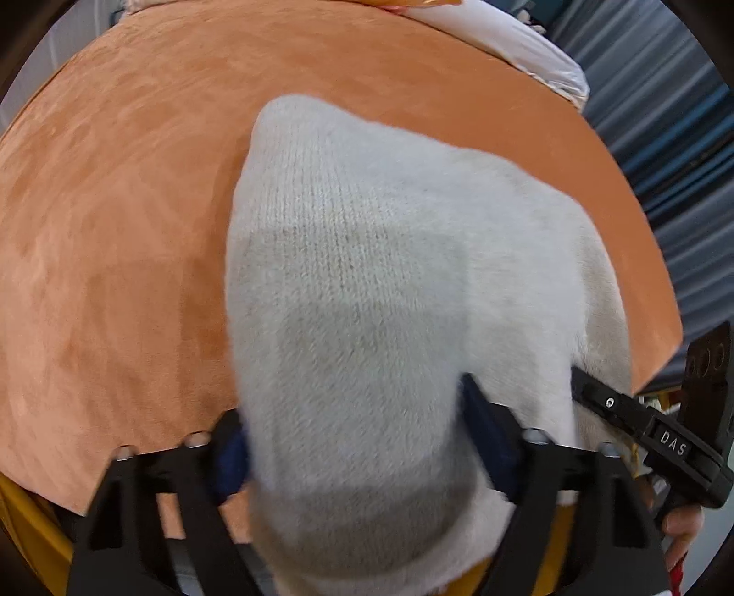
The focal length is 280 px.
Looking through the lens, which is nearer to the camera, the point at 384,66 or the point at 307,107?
the point at 307,107

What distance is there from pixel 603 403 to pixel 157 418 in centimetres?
25.9

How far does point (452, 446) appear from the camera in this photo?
3.68 inches

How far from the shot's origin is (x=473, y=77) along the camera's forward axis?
0.365 meters

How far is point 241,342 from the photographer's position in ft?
0.290

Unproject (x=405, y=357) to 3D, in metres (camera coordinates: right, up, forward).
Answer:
(0.013, -0.017, 0.098)

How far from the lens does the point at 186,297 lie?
13.1cm

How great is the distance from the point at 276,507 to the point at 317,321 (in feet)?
0.219

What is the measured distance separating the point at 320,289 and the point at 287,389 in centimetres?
3.5

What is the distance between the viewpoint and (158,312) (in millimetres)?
123

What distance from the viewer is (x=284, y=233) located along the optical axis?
9.6 cm

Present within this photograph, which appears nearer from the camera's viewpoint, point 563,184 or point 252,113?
point 252,113

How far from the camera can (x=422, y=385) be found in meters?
0.097

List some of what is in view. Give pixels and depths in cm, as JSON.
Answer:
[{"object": "grey knit garment", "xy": [367, 293], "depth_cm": 9.9}]

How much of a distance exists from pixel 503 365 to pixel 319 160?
0.408 feet

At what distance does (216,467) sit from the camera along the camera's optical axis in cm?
6.1

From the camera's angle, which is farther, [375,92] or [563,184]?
[563,184]

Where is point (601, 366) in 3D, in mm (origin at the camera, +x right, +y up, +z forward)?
(163, -41, 147)
